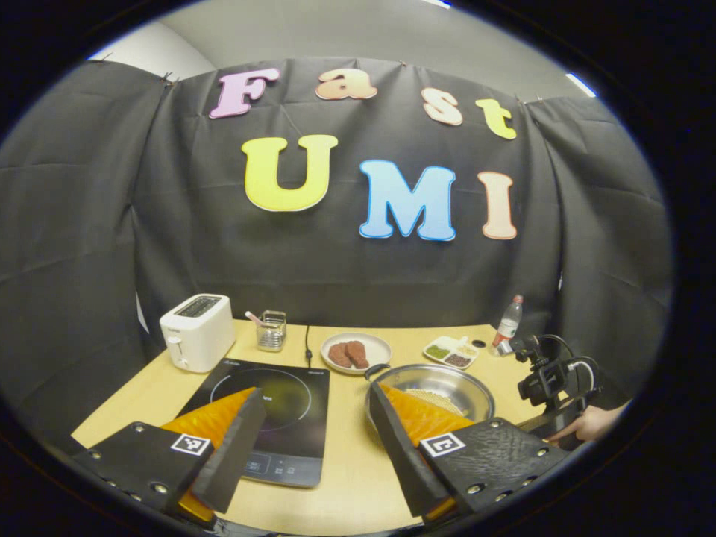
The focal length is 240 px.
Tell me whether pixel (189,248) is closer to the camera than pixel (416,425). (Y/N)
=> N.
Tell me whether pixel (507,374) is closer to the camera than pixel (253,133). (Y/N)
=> Y.
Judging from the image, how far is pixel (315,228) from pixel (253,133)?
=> 49.3 centimetres.
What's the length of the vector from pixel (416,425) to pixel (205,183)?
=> 97.0 centimetres.
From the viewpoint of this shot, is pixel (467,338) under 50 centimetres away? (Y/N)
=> N.
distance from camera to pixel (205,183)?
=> 70.8 centimetres.
